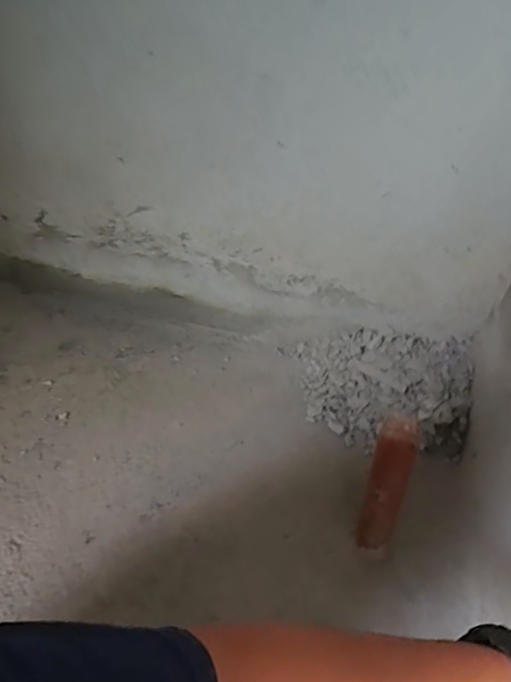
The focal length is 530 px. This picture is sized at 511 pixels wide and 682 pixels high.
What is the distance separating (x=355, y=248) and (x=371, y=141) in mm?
230

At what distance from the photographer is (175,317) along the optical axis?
1.450m

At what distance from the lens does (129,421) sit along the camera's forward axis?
1122 millimetres

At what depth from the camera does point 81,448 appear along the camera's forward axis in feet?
3.506

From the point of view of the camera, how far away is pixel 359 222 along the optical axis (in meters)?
1.128

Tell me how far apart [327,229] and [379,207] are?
0.119 meters

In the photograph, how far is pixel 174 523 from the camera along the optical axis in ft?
3.023

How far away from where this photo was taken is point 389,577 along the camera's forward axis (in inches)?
33.56

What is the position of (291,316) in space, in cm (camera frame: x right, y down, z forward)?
(8.7, -5.9, 128.5)

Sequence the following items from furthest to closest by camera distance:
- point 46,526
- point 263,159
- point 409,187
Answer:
point 263,159 > point 409,187 > point 46,526

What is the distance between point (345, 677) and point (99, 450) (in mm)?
810

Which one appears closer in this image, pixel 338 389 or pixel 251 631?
pixel 251 631

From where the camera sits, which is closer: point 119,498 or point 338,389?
point 119,498

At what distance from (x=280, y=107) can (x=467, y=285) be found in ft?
1.799

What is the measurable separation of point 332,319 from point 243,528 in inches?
21.48

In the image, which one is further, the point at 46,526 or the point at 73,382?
the point at 73,382

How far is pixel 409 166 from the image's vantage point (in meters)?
1.047

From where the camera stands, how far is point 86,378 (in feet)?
4.066

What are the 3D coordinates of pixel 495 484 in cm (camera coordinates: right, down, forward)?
(39.9, 23.8, 87.7)

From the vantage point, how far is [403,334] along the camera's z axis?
120.6cm

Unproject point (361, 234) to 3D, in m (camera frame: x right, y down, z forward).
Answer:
(0.230, -0.230, 1.142)

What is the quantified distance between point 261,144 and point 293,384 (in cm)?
53.9

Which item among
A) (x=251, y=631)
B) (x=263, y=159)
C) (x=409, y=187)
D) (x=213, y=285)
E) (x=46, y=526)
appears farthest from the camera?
(x=213, y=285)
